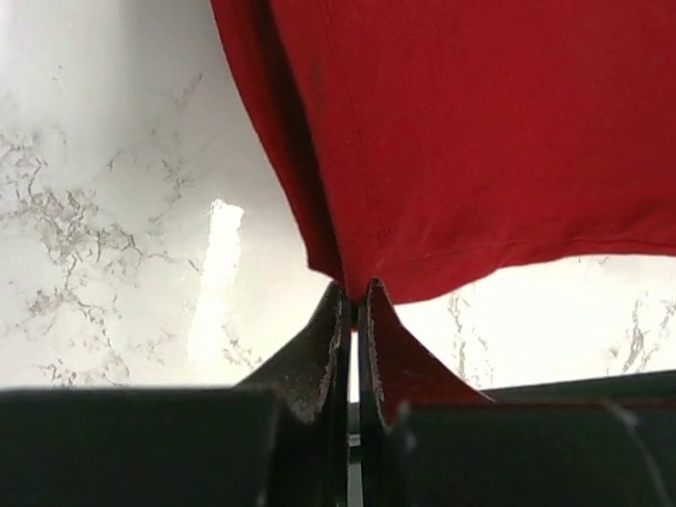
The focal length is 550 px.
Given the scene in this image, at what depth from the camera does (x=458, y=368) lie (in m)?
0.283

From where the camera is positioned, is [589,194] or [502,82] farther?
[589,194]

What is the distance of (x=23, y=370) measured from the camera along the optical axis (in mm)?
189

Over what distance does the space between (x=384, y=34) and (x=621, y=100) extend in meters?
0.145

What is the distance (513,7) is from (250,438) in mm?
234

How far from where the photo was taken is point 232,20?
176 mm

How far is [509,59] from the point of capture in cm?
23.1

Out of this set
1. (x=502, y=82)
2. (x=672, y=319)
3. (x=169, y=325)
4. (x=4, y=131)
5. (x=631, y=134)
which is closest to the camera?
(x=4, y=131)

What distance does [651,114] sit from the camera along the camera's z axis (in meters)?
0.282

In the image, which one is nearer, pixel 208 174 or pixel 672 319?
pixel 208 174

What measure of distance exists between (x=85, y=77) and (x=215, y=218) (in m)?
0.062

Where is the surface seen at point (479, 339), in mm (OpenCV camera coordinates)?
(73, 44, 284)

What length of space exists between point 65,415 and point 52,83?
159 millimetres

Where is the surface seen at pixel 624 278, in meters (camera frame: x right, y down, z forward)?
(0.172, 0.015, 0.323)

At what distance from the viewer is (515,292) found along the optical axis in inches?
11.18

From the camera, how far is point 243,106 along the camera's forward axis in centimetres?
18.9

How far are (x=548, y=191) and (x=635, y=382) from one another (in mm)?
180

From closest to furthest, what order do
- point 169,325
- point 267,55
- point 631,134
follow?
point 267,55, point 169,325, point 631,134

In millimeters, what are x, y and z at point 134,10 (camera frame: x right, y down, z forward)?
(-62, -75, 167)

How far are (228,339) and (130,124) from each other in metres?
0.089

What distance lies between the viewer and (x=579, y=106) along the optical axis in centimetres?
26.0

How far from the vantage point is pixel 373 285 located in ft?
0.451

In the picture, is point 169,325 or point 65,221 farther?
point 169,325
